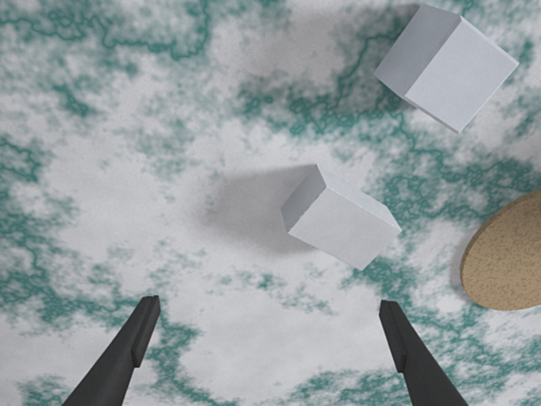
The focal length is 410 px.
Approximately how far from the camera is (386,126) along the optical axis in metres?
0.21

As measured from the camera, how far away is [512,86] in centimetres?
20.6

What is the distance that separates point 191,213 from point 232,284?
0.06 m

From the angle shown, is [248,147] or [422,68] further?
[248,147]

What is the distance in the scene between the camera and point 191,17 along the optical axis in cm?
17.2

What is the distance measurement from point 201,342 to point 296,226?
126 mm

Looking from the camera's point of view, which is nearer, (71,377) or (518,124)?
(518,124)

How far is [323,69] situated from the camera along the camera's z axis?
190mm

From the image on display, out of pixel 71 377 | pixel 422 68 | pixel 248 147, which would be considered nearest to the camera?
pixel 422 68

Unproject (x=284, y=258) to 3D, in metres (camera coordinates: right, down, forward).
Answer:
(0.008, 0.033, 0.249)

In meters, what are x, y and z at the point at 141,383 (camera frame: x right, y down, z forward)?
(-0.093, 0.130, 0.297)

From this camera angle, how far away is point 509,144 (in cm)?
22.4

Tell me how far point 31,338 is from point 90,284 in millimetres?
61

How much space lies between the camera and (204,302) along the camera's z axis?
0.857 ft

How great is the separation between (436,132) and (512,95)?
0.04 meters

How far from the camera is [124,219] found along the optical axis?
0.22m

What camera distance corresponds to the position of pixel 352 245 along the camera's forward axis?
0.22 meters
